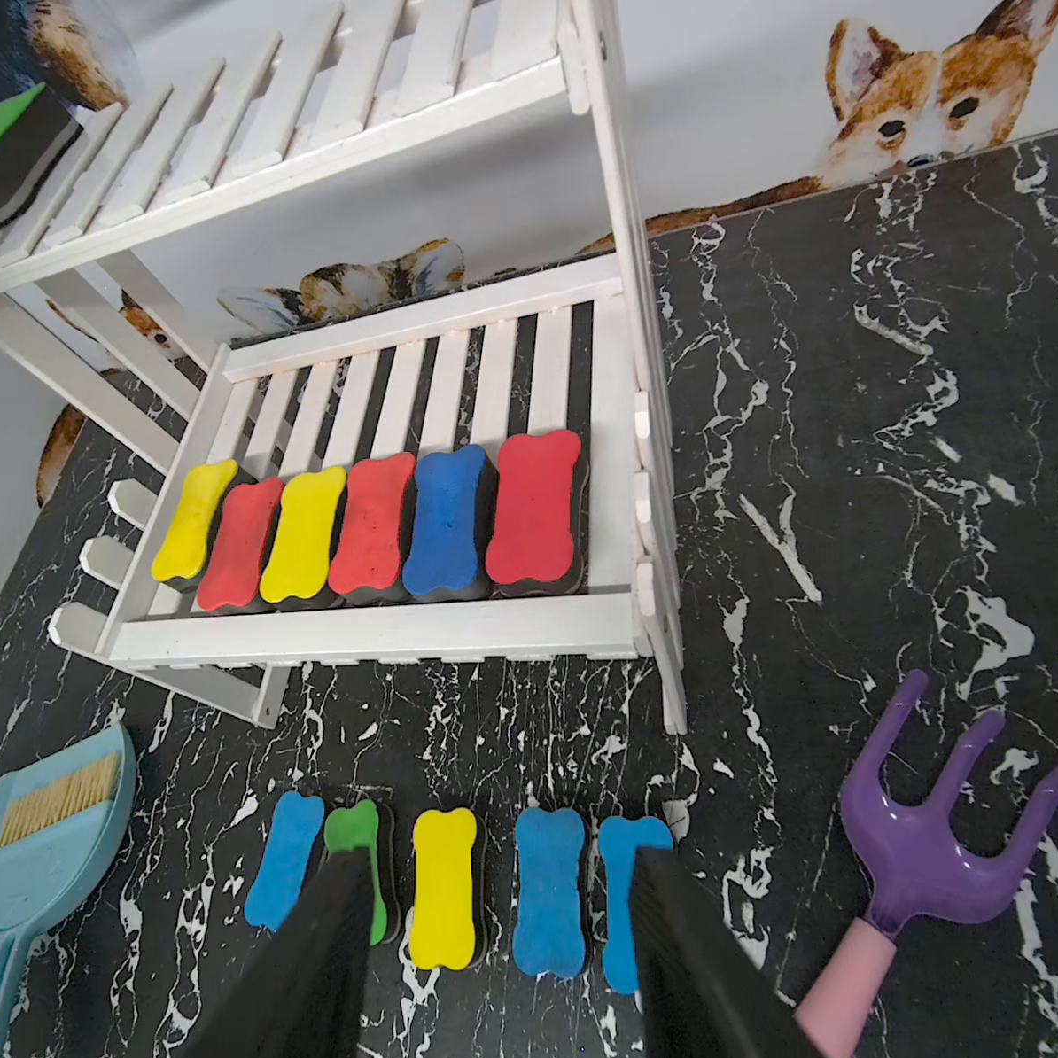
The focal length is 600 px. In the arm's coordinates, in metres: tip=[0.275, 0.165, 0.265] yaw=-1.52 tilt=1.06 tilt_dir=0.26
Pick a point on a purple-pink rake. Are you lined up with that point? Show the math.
Purple-pink rake: pixel (938, 846)
Where the gripper would land if lowered vertically: (682, 924)
Gap right in the picture ≈ 0.119 m
Gap up in the picture ≈ 0.028 m
Picture right, in the arm's axes = (cos(yaw), sin(yaw)) = (cos(-1.52), sin(-1.52)) = (0.051, -0.999)
Picture up, in the arm's axes = (-sin(yaw), cos(yaw)) = (0.999, 0.051)
Move = gap right · picture right + gap up · picture up = 0.119 · (0.051, -0.999) + 0.028 · (0.999, 0.051) = (0.034, -0.117) m
Goal = tip + move = (0.275, 0.165) + (0.034, -0.117) = (0.309, 0.048) m
Length of the move = √(0.034² + (-0.117)²) = 0.122 m
Lined up (within 0.02 m)? 0.122 ≥ 0.02, so no
